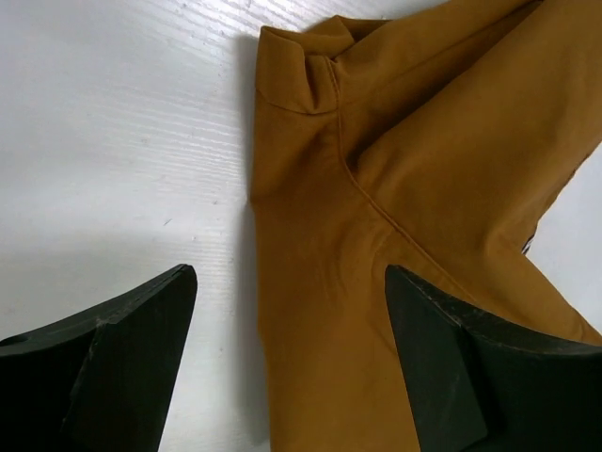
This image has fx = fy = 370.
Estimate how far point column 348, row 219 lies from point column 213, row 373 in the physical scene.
6.0 in.
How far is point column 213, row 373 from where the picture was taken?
10.4 in.
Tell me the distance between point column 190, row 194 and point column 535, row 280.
8.3 in.
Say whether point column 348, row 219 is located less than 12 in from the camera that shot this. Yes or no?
Yes.
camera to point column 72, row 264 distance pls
7.7 in.
